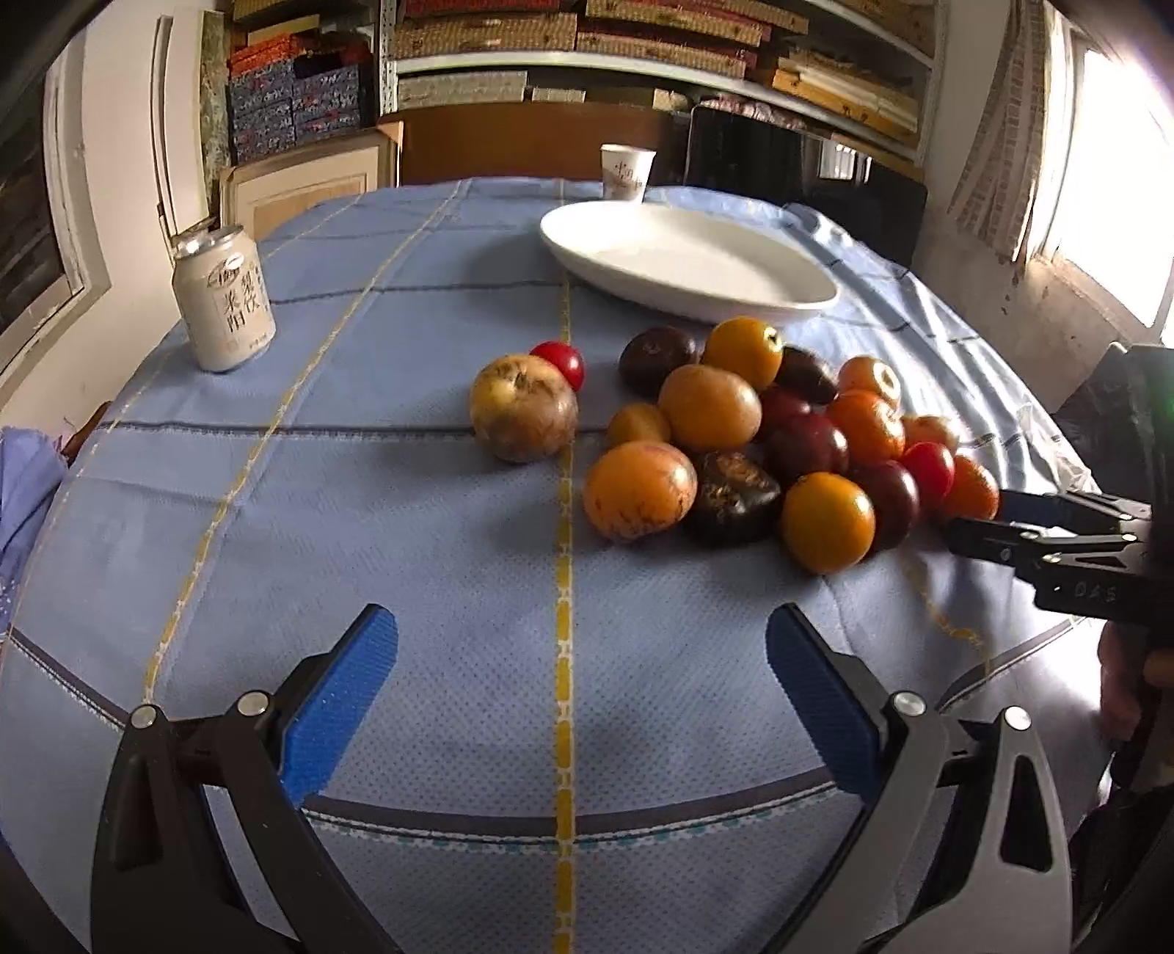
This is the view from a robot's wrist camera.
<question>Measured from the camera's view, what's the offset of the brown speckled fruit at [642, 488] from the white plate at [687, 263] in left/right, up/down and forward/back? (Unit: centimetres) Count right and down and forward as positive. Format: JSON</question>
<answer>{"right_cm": -7.8, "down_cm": 20.5, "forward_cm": -22.5}</answer>
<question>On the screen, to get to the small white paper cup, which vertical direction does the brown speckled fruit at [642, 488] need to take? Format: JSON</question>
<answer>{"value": "up"}</answer>
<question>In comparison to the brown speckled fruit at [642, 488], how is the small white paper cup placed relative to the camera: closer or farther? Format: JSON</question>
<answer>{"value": "farther"}</answer>
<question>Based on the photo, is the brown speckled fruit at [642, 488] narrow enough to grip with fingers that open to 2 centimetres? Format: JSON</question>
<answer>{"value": false}</answer>
